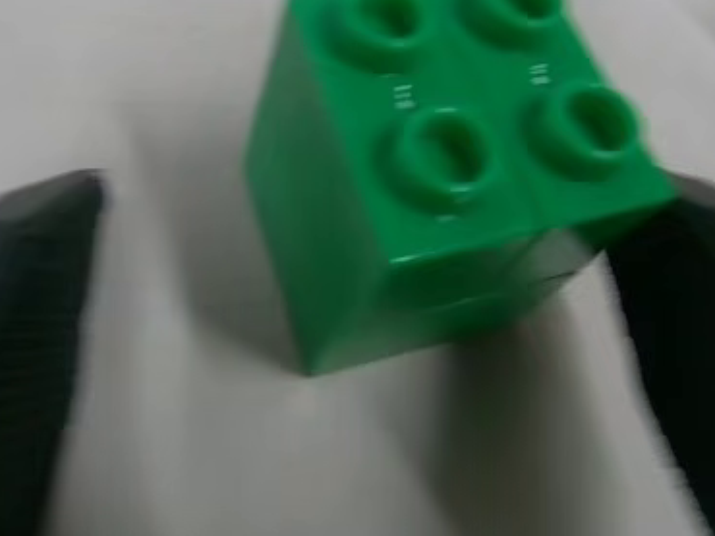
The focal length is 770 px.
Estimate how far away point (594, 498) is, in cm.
9.0
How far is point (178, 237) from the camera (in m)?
0.101
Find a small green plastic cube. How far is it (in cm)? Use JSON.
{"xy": [445, 159], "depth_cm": 7.2}
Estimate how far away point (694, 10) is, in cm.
14.3
